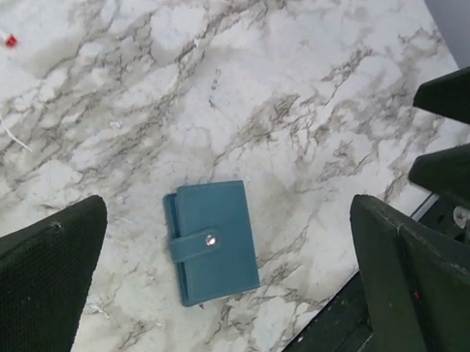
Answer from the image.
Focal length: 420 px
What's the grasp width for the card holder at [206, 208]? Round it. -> 8 cm
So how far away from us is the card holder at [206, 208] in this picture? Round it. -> 39 cm
